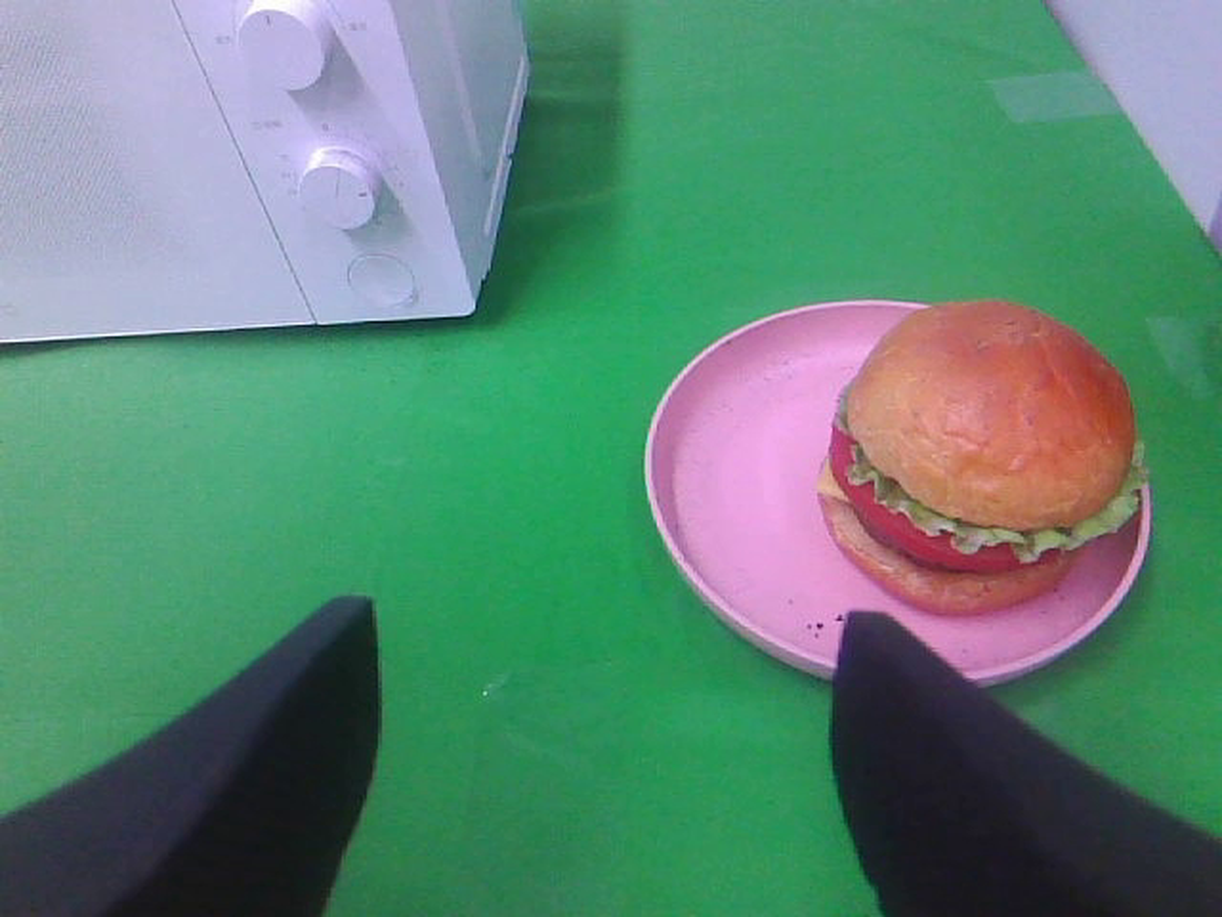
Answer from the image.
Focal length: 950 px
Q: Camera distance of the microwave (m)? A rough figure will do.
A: 0.46
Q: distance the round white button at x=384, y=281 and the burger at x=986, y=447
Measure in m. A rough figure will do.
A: 0.32
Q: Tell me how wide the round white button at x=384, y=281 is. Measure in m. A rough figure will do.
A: 0.03
